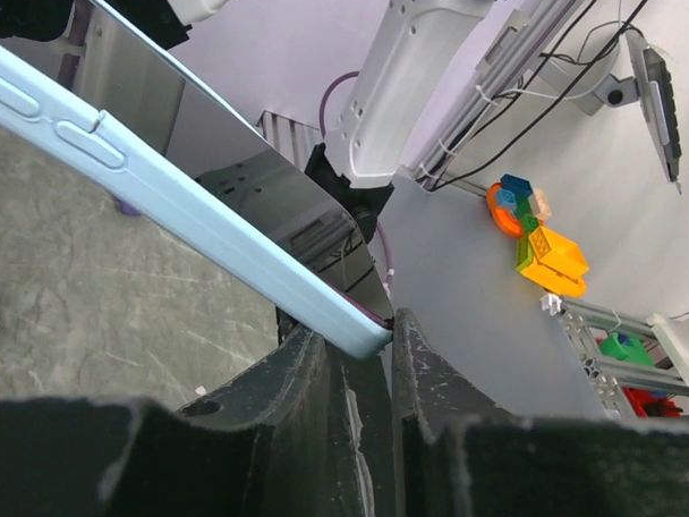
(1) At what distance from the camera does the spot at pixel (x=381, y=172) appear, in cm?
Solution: 45.3cm.
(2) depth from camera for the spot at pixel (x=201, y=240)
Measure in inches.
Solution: 4.1in.
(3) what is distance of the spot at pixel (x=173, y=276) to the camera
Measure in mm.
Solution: 481mm.
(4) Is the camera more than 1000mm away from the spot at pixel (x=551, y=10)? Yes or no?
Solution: No.
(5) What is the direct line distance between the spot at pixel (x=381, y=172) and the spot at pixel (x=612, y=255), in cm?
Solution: 138.3cm.
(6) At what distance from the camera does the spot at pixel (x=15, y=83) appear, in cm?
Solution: 8.3cm.
